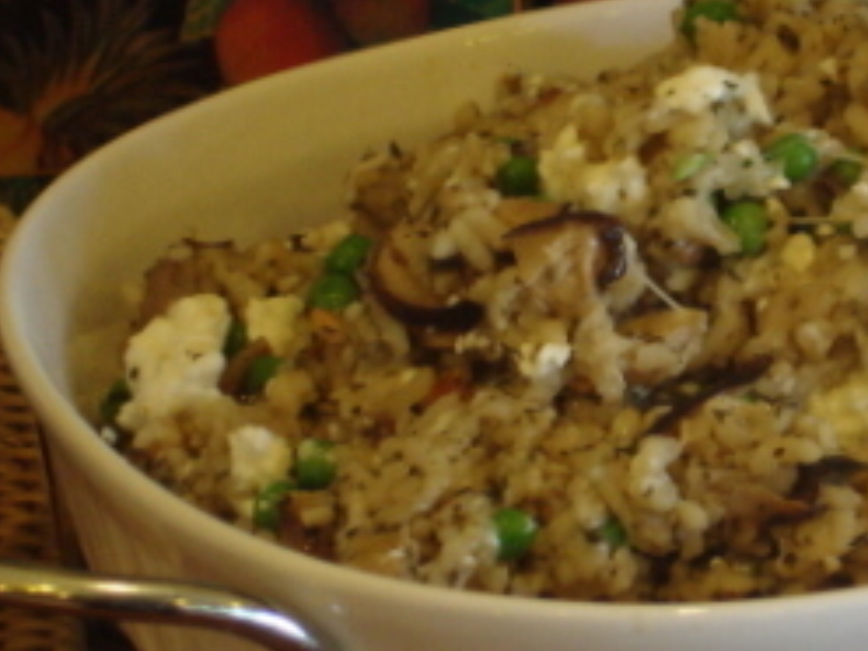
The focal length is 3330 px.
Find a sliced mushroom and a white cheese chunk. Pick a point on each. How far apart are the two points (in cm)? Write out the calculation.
Sliced mushroom: at (572, 257), depth: about 52.1 cm
White cheese chunk: at (176, 358), depth: about 53.1 cm
Offset across the image: about 6.6 cm
Depth offset = 53.1 - 52.1 = 1.0 cm
Total distance = sqrt(offset across the image^2 + depth offset^2) = sqrt(6.6^2 + 1.0^2) = 6.7 cm
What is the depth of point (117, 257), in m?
0.575
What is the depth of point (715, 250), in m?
0.532
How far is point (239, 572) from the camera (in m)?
0.464
